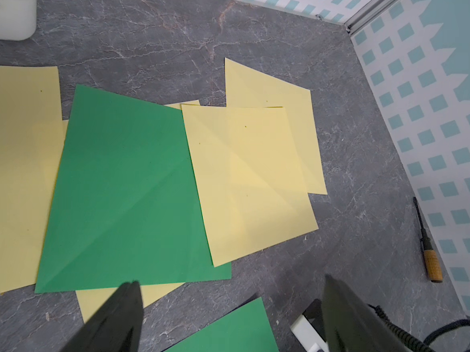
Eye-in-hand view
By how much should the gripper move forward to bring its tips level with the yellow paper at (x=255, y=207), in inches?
Approx. 8.9 inches

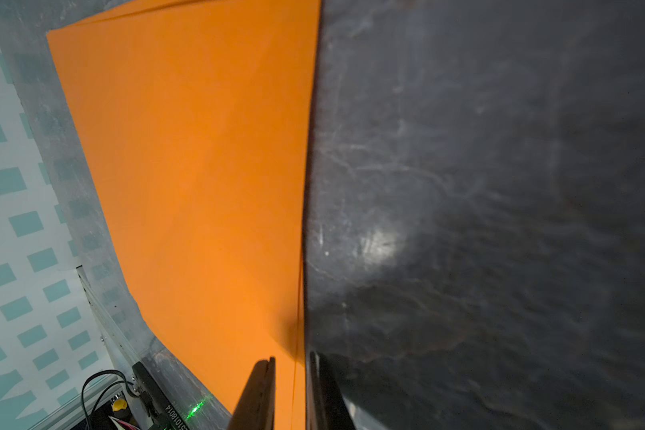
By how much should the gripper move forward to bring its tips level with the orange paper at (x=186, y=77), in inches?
Approx. 1.4 inches

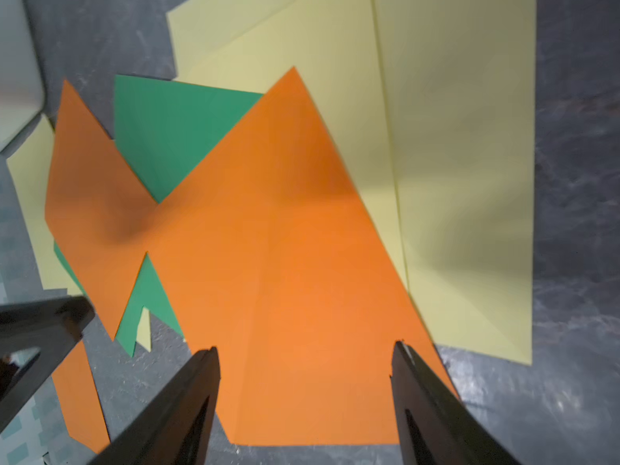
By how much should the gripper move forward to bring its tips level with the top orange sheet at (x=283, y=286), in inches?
Approx. 2.7 inches

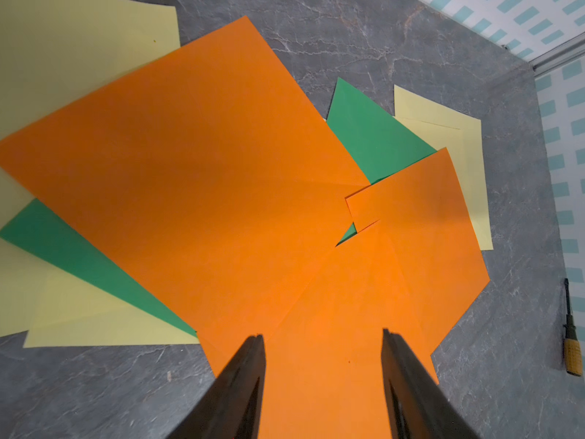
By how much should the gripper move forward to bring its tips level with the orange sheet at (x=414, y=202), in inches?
Approx. 8.0 inches

